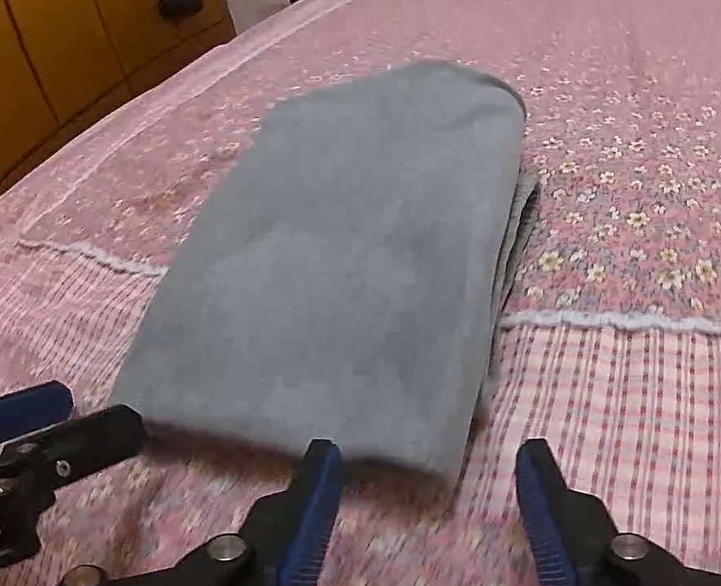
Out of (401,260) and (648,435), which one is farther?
(401,260)

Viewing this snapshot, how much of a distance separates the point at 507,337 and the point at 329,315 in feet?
0.214

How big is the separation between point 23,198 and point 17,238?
0.373ft

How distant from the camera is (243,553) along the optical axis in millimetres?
76

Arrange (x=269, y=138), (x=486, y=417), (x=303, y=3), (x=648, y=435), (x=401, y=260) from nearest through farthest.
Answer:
(x=648, y=435), (x=486, y=417), (x=401, y=260), (x=269, y=138), (x=303, y=3)

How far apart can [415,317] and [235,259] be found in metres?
0.086

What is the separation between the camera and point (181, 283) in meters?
0.207

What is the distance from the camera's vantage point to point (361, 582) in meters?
0.128

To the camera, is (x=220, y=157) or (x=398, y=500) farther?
(x=220, y=157)

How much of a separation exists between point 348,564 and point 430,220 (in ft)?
0.409

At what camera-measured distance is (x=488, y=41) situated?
44.1 centimetres

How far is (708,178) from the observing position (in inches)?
8.40

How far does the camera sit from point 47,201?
0.453 meters

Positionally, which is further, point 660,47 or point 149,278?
point 660,47

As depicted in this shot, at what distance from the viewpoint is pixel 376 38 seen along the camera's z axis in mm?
545

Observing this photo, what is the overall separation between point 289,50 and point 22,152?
1460 mm

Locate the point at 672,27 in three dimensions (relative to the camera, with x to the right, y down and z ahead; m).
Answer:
(0.322, -0.299, 0.411)

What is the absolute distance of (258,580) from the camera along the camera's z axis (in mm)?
72

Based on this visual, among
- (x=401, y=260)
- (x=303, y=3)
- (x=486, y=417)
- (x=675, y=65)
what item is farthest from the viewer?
(x=303, y=3)

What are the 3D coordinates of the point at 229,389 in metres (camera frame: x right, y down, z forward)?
(-0.046, 0.033, 0.168)

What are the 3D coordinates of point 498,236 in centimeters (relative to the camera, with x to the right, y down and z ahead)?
(5.0, -2.1, 17.8)

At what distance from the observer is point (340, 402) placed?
153mm

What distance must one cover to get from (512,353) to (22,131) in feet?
6.359
